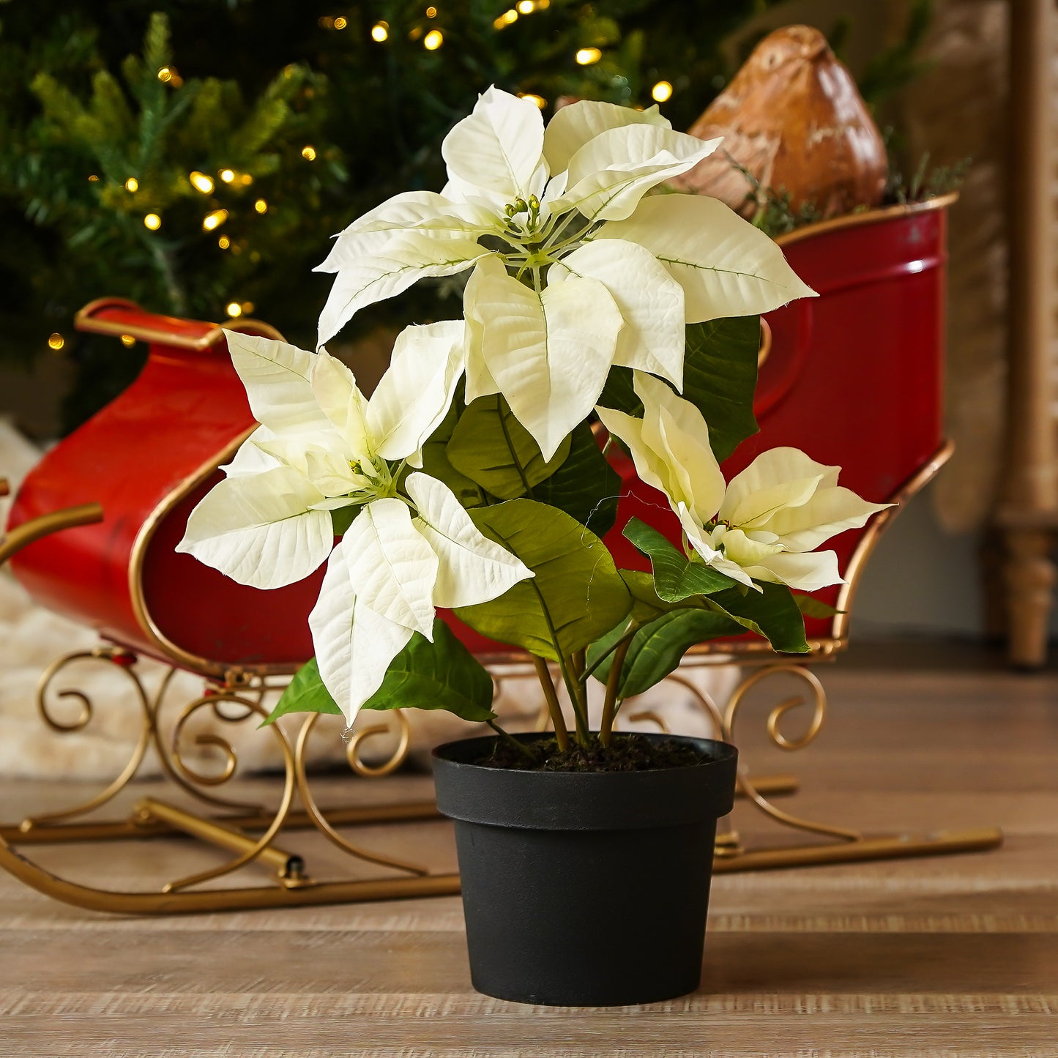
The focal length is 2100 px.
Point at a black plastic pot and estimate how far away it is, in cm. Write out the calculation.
Pixel: (584, 874)
Edge pixels: (459, 861), (706, 887)
Apparent size = √((706 - 459)² + (887 - 861)²) = 248 px
True size ≈ 11.0 cm
Distance from the camera = focal length · true size / apparent size = 2100 · 11.0 / 248 = 93.1 cm
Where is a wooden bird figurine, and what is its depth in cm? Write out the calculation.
Pixel: (793, 131)
Edge pixels: (708, 108), (886, 159)
Apparent size = √((886 - 708)² + (159 - 108)²) = 185 px
True size ≈ 10.6 cm
Distance from the camera = focal length · true size / apparent size = 2100 · 10.6 / 185 = 120.3 cm
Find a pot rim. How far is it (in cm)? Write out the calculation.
Pixel: (583, 791)
Edge pixels: (437, 791), (734, 791)
Apparent size = 734 - 437 = 297 px
True size ≈ 12.9 cm
Distance from the camera = focal length · true size / apparent size = 2100 · 12.9 / 297 = 91.2 cm
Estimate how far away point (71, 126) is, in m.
1.519
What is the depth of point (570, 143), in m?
0.884
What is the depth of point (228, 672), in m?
1.166
